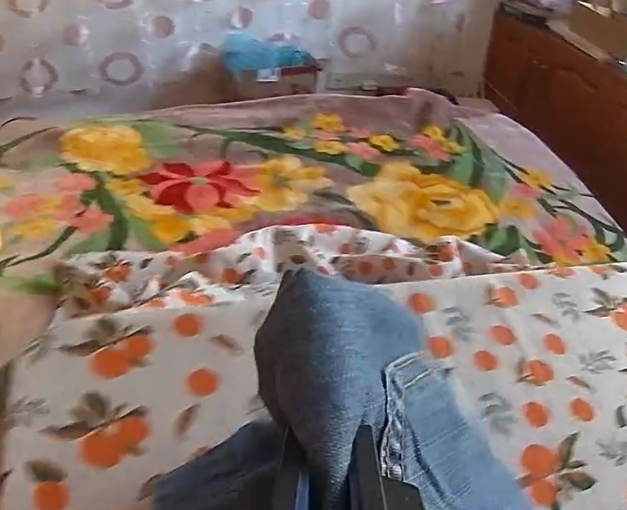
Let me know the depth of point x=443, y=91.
2.04 m

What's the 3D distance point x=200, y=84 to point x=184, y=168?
0.95 m

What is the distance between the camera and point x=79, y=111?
1.70 m

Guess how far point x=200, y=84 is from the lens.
1.80 m

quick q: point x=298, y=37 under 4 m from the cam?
yep

